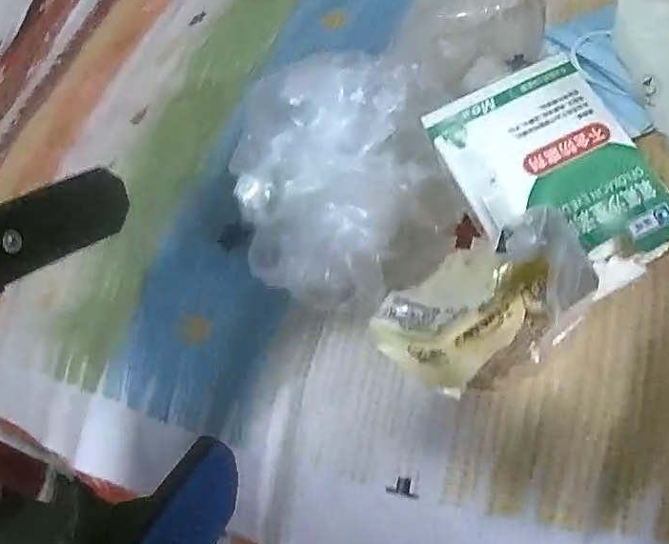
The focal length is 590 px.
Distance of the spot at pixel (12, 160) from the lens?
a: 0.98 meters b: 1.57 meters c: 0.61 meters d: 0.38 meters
c
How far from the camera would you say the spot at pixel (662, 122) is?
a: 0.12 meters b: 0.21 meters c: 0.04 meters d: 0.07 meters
b
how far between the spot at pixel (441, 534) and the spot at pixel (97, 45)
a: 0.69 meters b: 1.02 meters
a
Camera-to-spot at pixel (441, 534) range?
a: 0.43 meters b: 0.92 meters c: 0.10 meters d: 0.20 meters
d
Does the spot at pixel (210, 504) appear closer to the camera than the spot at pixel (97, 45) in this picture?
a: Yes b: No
a
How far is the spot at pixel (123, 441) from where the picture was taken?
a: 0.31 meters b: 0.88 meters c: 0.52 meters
a
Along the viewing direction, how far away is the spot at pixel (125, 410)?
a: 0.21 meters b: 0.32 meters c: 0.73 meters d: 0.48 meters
b
